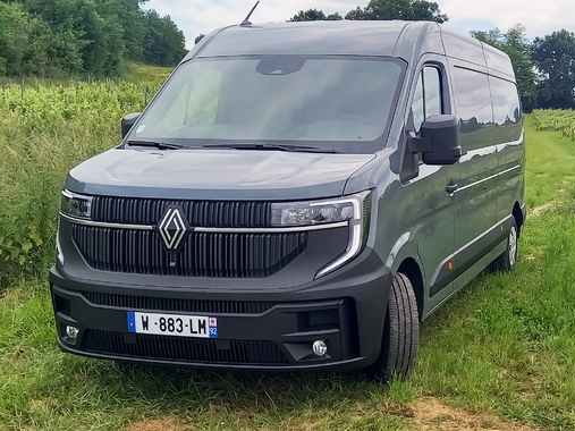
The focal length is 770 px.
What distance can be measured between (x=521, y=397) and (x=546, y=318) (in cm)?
166

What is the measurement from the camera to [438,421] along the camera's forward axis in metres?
4.08

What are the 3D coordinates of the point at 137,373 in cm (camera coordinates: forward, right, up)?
(470, -91, -96)

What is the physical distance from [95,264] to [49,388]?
93 centimetres

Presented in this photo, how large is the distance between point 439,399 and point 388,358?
1.36 feet

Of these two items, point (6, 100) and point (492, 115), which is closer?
point (492, 115)

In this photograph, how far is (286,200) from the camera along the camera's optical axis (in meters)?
3.74

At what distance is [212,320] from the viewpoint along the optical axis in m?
3.81

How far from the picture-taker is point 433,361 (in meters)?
4.87

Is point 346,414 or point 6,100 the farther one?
point 6,100

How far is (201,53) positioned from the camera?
216 inches

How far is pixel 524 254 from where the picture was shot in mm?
9219

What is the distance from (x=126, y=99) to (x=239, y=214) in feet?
69.5

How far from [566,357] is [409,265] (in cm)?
134

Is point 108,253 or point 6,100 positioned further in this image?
point 6,100

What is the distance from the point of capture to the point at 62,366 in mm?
4842

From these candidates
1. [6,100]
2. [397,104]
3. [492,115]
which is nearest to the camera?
[397,104]

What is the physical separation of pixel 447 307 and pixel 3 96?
17.1 metres

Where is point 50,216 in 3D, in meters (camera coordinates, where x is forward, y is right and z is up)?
(7.12, -2.17, -0.01)

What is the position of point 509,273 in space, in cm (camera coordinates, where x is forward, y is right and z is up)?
(778, 228, -60)

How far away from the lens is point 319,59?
5.04 meters

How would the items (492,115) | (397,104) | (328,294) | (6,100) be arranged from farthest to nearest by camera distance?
1. (6,100)
2. (492,115)
3. (397,104)
4. (328,294)

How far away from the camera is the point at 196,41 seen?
235 inches
